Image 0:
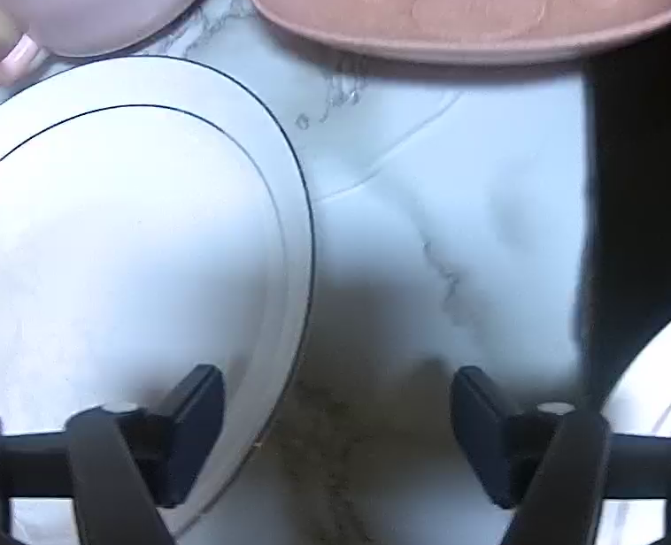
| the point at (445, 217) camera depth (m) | 0.22 |
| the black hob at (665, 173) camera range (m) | 0.20 |
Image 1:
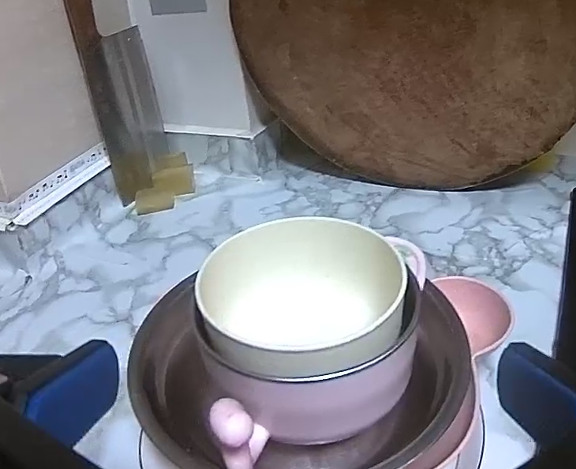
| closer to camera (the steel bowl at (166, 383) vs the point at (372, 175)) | steel bowl at (166, 383) |
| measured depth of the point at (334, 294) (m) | 0.34 |
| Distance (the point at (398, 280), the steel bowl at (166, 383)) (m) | 0.14 |
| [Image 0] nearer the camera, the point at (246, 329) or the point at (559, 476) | point at (559, 476) |
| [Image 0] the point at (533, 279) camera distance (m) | 0.20 |
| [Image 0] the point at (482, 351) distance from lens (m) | 0.19 |
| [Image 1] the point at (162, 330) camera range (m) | 0.35 |
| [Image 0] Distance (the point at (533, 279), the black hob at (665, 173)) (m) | 0.06 |
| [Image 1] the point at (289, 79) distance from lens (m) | 0.61 |
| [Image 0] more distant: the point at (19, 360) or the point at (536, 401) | point at (19, 360) |
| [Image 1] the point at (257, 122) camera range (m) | 0.68 |
